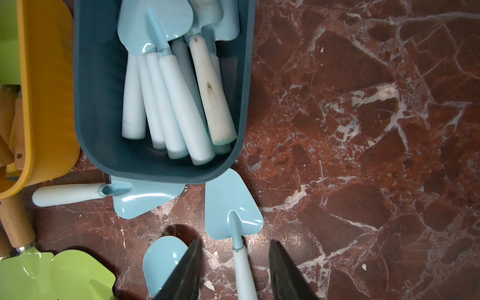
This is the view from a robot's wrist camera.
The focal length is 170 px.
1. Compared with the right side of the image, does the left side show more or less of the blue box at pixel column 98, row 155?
more
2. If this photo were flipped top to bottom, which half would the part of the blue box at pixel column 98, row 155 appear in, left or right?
left
